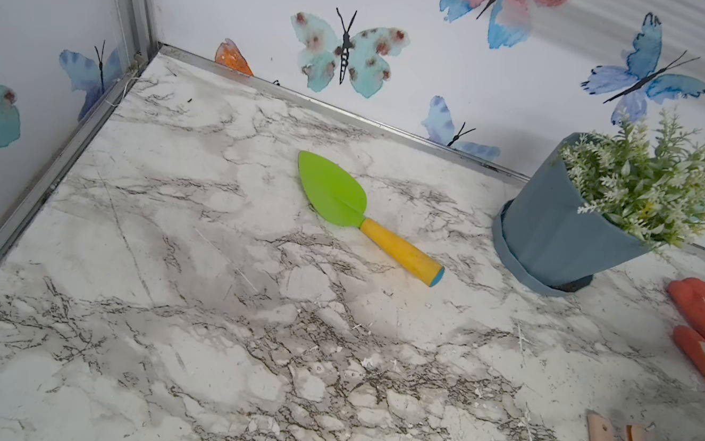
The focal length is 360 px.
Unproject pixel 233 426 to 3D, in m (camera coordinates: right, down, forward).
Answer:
(-0.099, 0.160, 0.271)

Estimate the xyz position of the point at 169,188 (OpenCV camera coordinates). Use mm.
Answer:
(-198, -32, 371)

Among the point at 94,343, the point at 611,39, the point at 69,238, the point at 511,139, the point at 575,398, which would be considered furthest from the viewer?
the point at 511,139

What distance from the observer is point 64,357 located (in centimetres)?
25.6

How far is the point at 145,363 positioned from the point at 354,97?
0.43 metres

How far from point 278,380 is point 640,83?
548 mm

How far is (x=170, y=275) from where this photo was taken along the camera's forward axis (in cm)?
32.0

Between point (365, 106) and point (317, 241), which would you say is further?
point (365, 106)

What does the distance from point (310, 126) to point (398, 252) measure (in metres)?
0.20

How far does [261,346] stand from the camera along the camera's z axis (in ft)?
1.03

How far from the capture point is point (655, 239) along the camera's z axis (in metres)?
0.37

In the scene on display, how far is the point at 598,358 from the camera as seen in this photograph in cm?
43.7

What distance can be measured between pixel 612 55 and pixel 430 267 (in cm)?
33.6

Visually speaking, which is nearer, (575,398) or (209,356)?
(209,356)

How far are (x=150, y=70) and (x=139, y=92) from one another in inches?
1.67

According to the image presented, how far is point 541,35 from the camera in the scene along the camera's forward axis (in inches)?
18.86

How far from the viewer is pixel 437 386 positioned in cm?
35.1

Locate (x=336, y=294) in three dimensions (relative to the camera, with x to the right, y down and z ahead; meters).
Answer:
(-0.018, 0.074, 0.369)

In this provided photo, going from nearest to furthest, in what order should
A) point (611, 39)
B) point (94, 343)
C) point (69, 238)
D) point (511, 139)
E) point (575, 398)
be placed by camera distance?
point (94, 343) → point (69, 238) → point (575, 398) → point (611, 39) → point (511, 139)

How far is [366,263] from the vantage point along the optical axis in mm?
402

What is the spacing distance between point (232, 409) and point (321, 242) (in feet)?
0.61

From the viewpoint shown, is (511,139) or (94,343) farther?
(511,139)

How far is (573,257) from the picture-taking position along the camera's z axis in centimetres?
40.7
